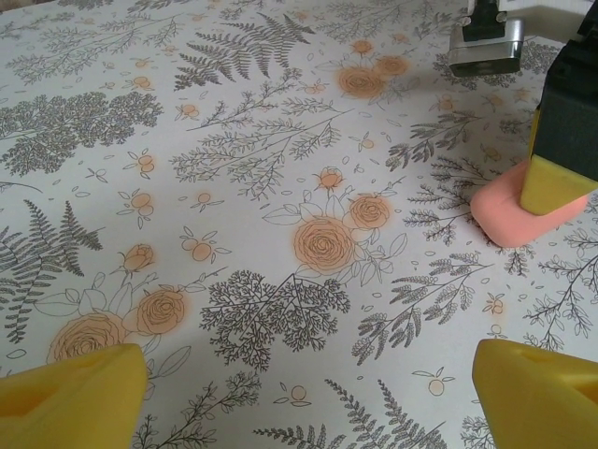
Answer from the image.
Q1. Estimate depth: the spot at pixel (18,55). In inches, please.
A1. 13.0 inches

Q2. Can you estimate how far the spot at pixel (461,247) is from the spot at pixel (405,144) in inches?
A2. 3.8 inches

Q3. Between the spot at pixel (495,142) and the spot at pixel (557,167), what's the distance in inches?
A3. 4.4 inches

